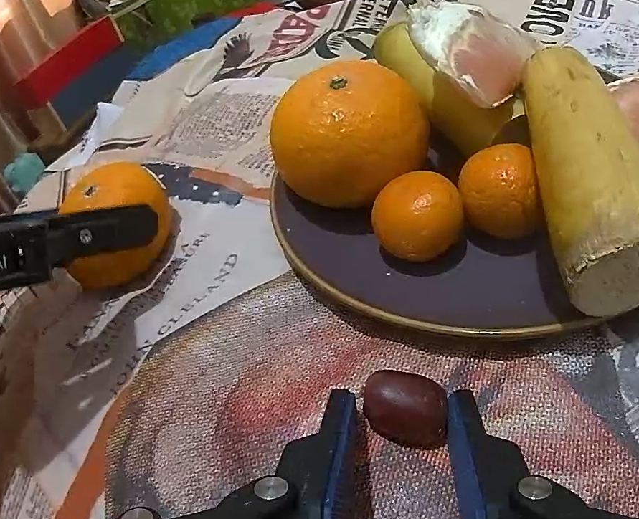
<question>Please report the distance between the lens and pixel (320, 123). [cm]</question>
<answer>15.9 centimetres.</answer>
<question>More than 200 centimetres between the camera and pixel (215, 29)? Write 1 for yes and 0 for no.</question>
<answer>0</answer>
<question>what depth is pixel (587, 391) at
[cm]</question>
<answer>10.7 centimetres.</answer>
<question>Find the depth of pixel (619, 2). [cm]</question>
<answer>33.4 centimetres.</answer>
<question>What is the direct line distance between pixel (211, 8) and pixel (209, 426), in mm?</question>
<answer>1595 millimetres.</answer>
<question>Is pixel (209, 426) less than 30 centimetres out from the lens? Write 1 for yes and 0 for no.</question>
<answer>1</answer>
